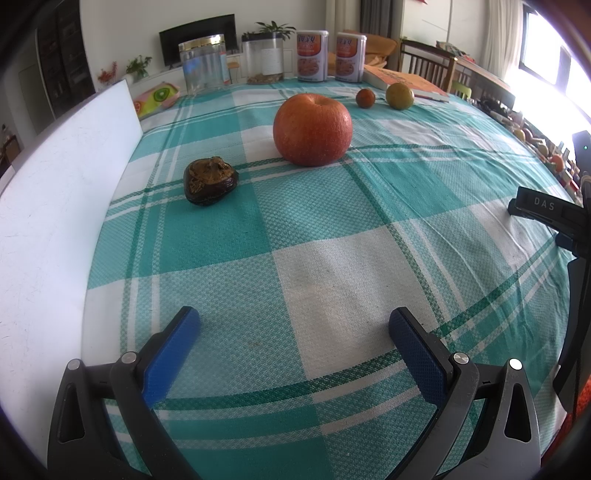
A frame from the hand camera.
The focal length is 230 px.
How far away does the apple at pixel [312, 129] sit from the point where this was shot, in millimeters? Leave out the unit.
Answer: 154
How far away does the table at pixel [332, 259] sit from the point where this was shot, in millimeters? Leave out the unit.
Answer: 130
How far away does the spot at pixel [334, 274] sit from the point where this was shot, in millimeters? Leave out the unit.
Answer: 124
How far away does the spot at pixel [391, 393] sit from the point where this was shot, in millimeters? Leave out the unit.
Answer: 84
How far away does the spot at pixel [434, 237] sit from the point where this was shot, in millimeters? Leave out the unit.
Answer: 139
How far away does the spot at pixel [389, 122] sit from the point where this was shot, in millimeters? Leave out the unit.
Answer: 256
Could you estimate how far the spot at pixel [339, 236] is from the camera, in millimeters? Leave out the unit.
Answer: 141
